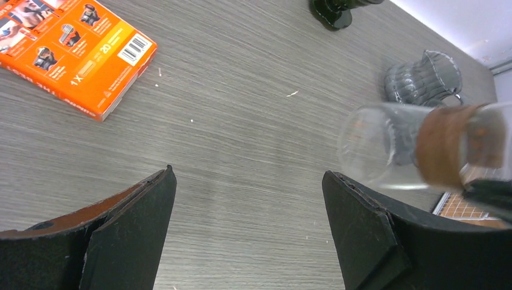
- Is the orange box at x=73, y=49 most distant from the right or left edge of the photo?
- Right.
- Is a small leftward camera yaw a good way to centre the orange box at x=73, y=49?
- Yes.
